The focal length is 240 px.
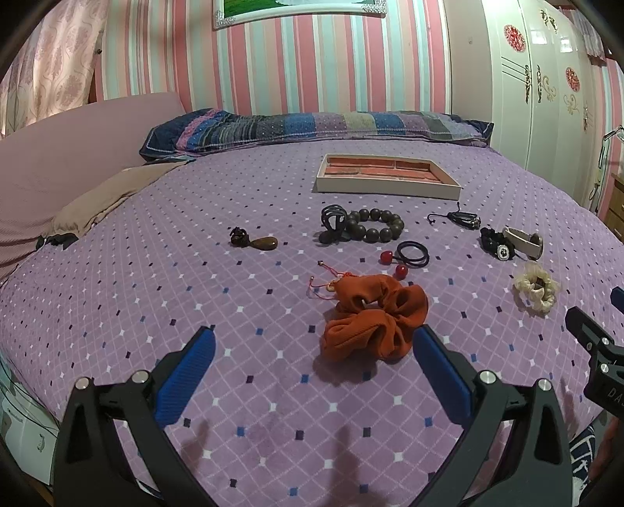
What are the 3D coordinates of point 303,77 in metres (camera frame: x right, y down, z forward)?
(-0.069, -1.367, 1.476)

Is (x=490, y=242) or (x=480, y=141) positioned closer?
(x=490, y=242)

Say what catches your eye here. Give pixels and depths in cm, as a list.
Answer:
- tray (390, 190): 48.7 cm
- orange scrunchie (374, 320): 16.5 cm
- bed (155, 273): 30.0 cm

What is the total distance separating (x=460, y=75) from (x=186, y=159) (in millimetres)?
2024

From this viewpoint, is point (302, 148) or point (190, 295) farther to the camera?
point (302, 148)

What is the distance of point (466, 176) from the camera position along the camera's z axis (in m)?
0.619

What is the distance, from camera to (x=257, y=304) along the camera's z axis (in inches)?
9.92

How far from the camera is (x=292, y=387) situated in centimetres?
17.9

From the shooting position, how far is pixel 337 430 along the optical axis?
14.8 centimetres

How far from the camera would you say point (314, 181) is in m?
0.579

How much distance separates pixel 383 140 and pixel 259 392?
4.193 ft

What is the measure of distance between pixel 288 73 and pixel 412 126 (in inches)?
41.61

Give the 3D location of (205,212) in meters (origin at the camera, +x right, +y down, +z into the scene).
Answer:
(-0.230, -0.094, 0.475)

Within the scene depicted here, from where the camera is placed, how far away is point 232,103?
1.591 metres

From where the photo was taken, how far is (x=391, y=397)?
16.5 cm

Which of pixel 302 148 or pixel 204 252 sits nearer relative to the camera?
pixel 204 252

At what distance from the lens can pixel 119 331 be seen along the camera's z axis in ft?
0.709

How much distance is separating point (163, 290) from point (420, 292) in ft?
0.980
